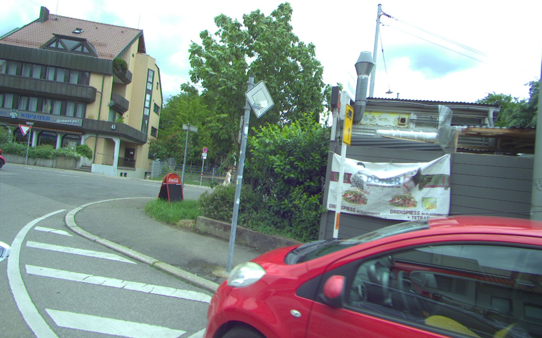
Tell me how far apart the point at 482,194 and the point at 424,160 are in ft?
2.83

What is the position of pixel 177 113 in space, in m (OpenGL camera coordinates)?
(-14.20, 9.12, -41.72)

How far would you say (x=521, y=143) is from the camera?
22.5ft

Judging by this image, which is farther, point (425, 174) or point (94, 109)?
point (94, 109)

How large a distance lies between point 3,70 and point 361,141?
1324 inches

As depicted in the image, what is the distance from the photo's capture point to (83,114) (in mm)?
25867

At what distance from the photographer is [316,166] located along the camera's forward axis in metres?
5.55

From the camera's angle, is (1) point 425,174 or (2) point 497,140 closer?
(1) point 425,174

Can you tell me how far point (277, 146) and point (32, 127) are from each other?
1130 inches

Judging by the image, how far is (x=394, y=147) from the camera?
5.64 m

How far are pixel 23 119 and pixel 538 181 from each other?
32.8 m

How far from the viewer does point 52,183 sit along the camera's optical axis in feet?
38.2

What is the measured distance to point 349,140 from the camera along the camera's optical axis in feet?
14.9

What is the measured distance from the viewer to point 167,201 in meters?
8.52

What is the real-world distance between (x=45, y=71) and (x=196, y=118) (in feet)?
48.4

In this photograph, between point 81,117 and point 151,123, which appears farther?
point 151,123

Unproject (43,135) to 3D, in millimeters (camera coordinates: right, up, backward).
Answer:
(-20700, 3541, -25164)

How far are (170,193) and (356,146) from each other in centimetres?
552

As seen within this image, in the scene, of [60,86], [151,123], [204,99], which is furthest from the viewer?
[151,123]

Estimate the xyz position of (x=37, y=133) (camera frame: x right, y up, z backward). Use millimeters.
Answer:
(-21085, 3709, -25009)

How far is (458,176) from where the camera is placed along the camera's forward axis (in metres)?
4.10

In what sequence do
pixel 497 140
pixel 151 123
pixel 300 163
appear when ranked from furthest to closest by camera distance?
1. pixel 151 123
2. pixel 497 140
3. pixel 300 163

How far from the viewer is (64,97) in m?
24.9
